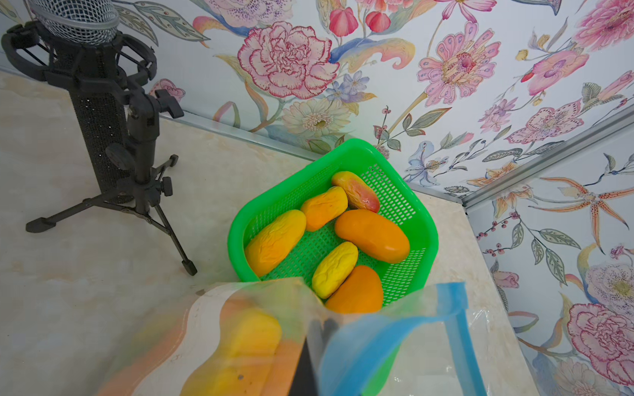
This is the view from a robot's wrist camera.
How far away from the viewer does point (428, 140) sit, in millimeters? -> 610
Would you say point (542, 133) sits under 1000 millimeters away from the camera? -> Yes.
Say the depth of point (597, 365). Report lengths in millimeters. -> 580
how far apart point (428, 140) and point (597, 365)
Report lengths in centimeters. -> 62.7
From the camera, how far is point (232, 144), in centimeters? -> 46.9
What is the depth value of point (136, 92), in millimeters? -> 204
